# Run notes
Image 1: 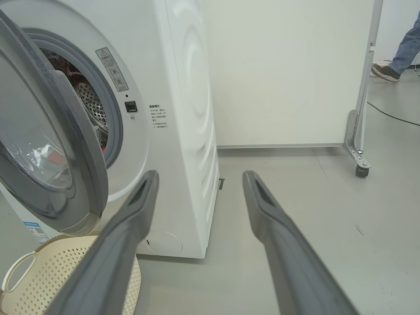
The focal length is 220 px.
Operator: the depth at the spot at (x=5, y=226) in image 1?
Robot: Roughly 0.849 metres
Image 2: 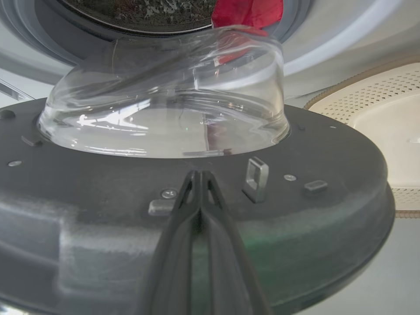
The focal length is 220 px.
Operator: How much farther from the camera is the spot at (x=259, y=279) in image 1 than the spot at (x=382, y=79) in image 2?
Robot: 0.225 metres
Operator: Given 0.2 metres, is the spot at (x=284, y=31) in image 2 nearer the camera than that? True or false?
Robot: False
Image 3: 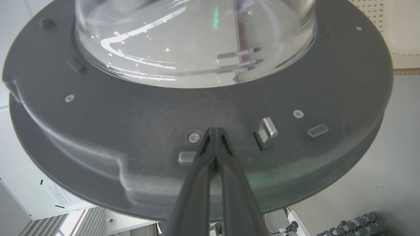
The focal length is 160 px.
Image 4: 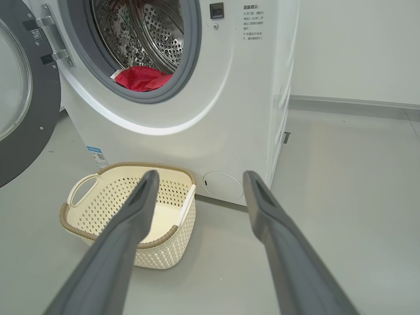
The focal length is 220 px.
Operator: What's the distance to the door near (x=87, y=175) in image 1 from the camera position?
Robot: Roughly 0.294 metres
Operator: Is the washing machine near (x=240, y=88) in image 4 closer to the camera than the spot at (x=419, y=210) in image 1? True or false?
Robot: True
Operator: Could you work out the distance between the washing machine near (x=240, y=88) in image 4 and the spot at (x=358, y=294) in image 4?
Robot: Roughly 0.460 metres
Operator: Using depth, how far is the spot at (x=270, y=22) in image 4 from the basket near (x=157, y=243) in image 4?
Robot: Roughly 0.410 metres
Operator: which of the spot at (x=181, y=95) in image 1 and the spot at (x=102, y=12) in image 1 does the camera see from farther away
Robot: The spot at (x=181, y=95) in image 1
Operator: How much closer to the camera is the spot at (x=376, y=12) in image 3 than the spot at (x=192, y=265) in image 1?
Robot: 0.322 metres
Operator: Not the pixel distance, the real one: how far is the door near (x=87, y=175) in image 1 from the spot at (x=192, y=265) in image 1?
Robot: Roughly 0.450 metres
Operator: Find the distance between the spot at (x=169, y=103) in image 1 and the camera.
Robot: Roughly 0.395 metres
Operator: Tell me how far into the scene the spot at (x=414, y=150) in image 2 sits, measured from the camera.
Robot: Roughly 0.418 metres
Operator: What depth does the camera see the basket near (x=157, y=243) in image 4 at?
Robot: Roughly 0.399 metres
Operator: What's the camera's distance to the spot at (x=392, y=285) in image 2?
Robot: Roughly 0.425 metres
